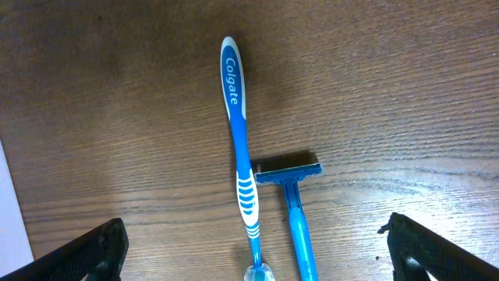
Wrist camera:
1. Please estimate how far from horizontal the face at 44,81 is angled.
0 deg.
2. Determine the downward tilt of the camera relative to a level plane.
74 deg.
